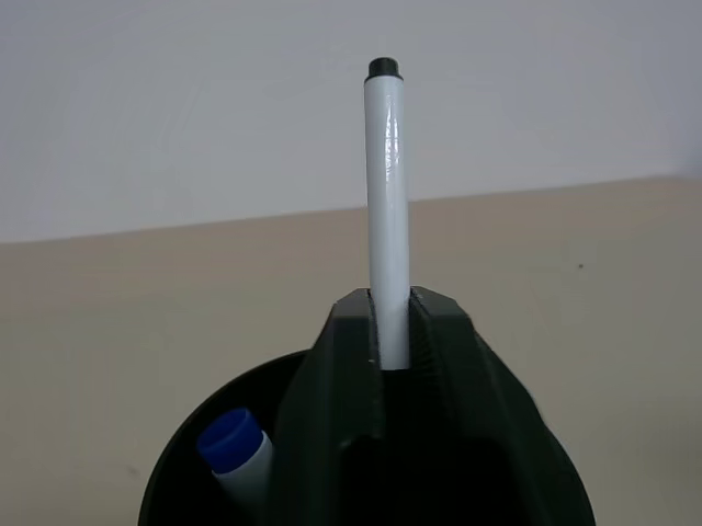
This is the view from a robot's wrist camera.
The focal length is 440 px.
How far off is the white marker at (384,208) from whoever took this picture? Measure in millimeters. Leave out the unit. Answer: 91
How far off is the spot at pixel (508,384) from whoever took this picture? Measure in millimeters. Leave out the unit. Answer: 65
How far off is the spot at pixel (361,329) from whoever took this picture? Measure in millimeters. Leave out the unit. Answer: 72
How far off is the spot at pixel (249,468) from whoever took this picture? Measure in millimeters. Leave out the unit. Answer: 116
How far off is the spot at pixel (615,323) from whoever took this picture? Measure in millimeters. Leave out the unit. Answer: 342
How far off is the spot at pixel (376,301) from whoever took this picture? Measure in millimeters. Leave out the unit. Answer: 90
